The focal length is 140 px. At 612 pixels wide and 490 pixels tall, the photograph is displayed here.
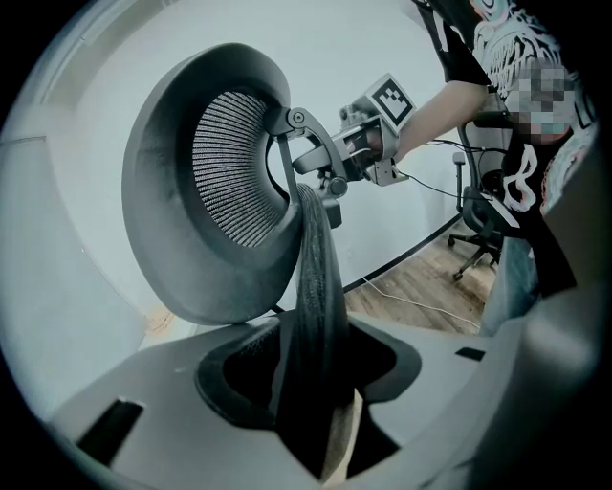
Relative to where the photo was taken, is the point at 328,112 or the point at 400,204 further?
the point at 400,204

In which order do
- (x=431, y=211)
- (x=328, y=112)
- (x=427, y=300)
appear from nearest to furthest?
(x=328, y=112) < (x=427, y=300) < (x=431, y=211)

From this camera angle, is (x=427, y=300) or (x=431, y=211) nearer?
(x=427, y=300)

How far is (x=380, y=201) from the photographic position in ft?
2.66

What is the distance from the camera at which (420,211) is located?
905 millimetres

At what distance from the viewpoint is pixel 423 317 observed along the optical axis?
0.69 meters

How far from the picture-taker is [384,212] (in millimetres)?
848

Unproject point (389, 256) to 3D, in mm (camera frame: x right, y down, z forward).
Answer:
(635, 89, 1003)

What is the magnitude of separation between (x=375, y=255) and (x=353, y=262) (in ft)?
0.59

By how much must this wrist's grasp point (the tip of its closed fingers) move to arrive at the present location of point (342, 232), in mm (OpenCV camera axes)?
(212, -127, 733)

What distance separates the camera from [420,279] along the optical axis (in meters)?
0.87

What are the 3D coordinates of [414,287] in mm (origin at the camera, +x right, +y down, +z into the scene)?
(764, 305, 853)

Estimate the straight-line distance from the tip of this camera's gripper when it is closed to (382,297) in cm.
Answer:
102.8

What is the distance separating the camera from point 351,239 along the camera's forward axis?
0.88m

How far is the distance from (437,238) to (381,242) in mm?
663

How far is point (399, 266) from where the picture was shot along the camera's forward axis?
1.04 m

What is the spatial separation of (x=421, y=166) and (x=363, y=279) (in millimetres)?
924

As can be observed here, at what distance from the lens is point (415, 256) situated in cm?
102.9

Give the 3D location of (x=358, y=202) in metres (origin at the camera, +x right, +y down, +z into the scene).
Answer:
(0.300, -0.242, 0.785)

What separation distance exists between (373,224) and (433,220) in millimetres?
652

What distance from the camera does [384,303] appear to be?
2.884ft

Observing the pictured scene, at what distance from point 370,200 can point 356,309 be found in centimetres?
74.4

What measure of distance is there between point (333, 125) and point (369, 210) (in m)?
0.52

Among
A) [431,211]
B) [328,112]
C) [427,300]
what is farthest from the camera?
[431,211]

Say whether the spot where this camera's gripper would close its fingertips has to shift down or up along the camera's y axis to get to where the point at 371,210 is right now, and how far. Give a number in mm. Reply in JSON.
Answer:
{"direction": "up", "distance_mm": 263}
